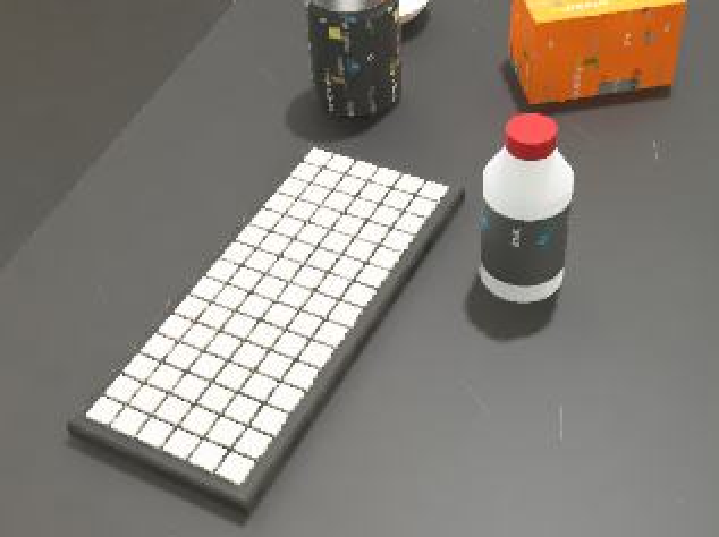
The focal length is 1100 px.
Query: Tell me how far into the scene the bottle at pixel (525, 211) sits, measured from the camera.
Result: 26.6 in
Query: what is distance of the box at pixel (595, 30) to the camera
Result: 33.2 in
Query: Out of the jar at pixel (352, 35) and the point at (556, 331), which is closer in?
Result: the point at (556, 331)
